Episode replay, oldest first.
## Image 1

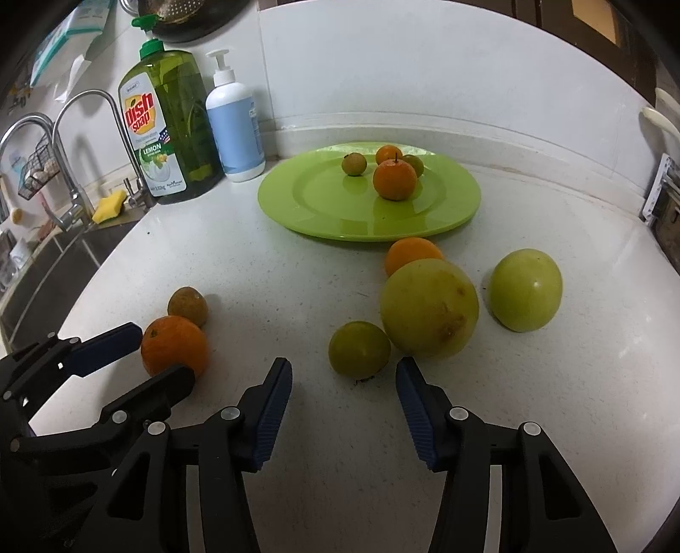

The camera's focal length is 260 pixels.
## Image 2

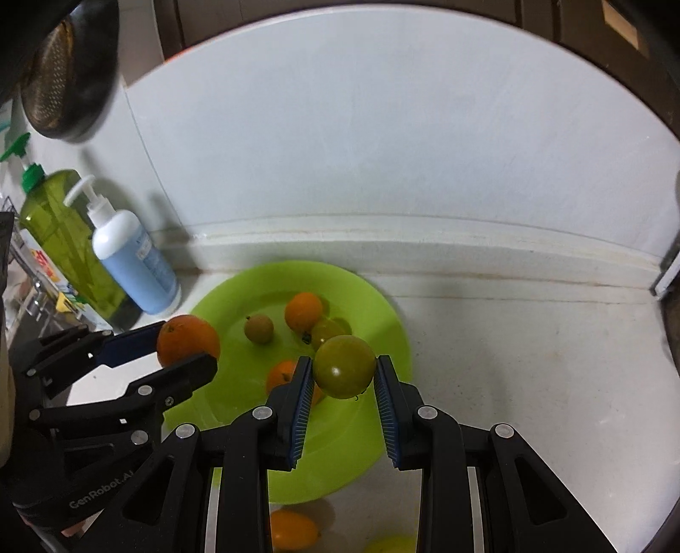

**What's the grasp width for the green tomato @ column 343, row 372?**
28 mm wide.

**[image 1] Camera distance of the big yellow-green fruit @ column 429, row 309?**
I'd say 103 mm.

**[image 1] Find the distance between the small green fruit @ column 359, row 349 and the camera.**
Approximately 115 mm.

